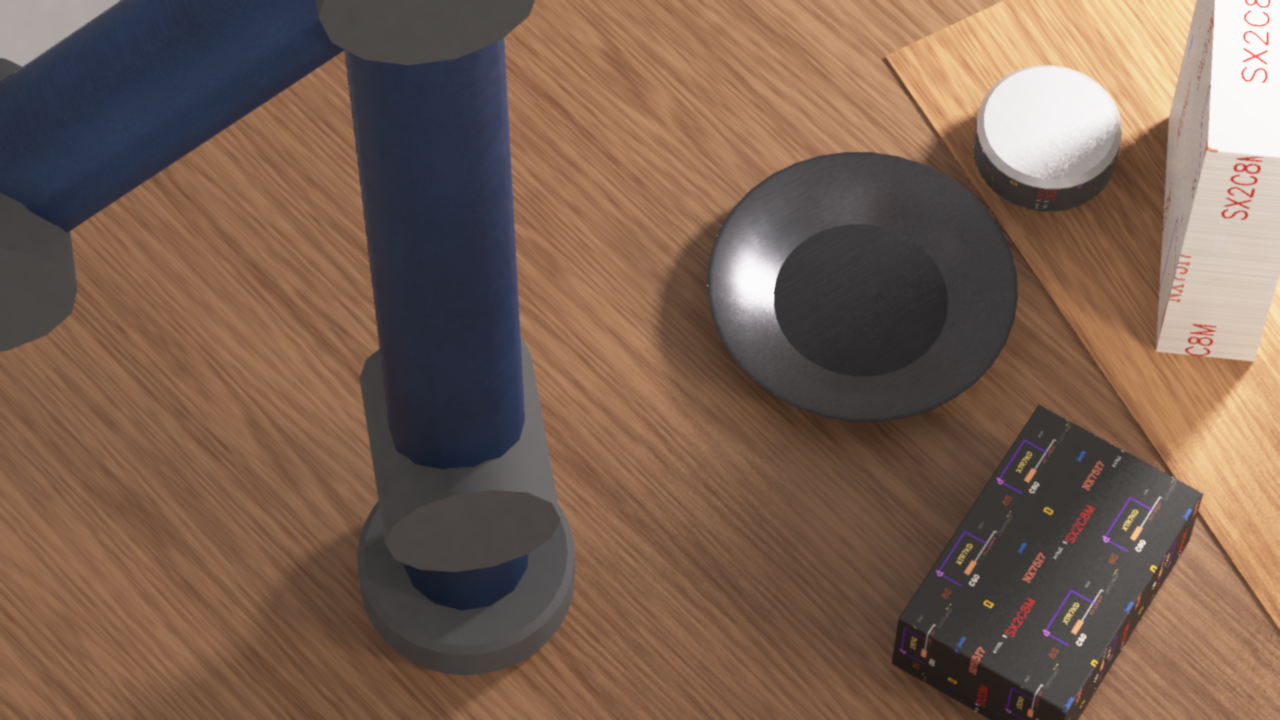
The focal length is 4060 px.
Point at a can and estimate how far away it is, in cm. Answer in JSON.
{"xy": [1047, 138], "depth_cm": 236.8}
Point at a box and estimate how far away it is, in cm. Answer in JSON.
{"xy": [1046, 575], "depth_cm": 220.7}
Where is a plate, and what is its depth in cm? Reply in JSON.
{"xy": [862, 286], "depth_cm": 235.8}
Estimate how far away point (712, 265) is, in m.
2.343
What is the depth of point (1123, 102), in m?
2.422
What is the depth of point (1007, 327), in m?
2.325
